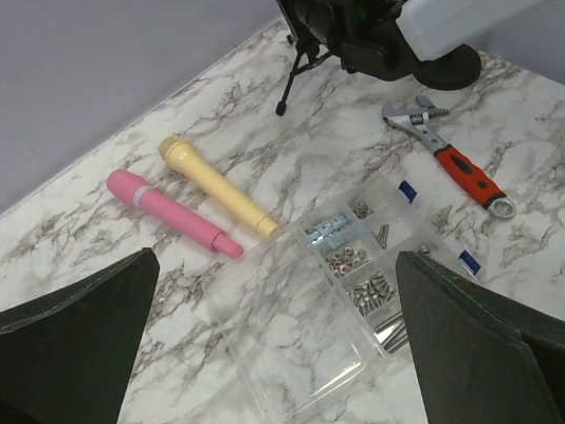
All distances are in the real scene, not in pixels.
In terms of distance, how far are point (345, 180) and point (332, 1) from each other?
0.804 ft

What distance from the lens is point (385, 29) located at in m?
0.390

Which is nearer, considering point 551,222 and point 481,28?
point 481,28

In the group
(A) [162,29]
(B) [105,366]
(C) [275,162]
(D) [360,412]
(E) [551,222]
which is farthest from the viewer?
(A) [162,29]

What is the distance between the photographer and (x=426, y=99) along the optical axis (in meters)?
0.638

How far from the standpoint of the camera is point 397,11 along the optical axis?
374mm

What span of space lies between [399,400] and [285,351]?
13.3 centimetres

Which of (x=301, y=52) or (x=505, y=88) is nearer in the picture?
(x=301, y=52)

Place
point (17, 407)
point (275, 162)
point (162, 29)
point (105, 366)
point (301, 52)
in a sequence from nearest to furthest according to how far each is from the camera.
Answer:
point (17, 407)
point (105, 366)
point (301, 52)
point (275, 162)
point (162, 29)

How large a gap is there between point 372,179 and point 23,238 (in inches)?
20.38

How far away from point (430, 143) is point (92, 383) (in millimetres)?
567

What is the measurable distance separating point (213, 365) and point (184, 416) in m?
0.059

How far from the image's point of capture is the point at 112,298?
0.378 ft

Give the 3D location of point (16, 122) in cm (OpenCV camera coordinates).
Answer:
(-38.0, -12.9, 59.9)

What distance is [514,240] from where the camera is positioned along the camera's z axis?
500 mm

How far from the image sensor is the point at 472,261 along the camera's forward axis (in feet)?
1.477

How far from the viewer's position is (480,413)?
0.274 ft

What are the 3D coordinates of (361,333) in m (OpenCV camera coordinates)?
(0.090, 0.138, 0.468)

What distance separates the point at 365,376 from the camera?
44.3 cm

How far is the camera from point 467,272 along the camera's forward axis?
466 millimetres

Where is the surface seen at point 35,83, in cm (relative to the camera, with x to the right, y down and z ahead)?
(-34.7, -18.2, 58.9)

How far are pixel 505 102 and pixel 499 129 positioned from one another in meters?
0.059

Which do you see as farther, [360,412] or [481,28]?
[360,412]
